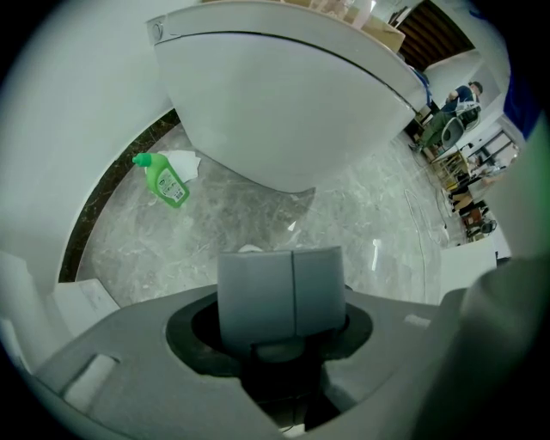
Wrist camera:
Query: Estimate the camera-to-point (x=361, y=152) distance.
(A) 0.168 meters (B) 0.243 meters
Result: (B)
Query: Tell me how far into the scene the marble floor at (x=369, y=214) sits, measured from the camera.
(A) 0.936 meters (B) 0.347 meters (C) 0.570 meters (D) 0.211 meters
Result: (C)
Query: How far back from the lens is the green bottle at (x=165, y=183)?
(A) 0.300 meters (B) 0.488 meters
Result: (A)
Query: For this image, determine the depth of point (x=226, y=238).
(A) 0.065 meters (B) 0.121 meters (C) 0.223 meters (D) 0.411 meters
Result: (D)
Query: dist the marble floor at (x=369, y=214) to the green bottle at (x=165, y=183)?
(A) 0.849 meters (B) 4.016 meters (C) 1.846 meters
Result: (A)
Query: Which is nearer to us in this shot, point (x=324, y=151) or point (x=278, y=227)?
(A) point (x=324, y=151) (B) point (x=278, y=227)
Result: (A)
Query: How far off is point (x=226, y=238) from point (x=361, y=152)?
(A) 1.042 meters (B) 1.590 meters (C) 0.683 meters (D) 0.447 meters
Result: (D)
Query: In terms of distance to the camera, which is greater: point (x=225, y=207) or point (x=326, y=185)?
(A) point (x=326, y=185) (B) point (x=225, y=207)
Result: (A)
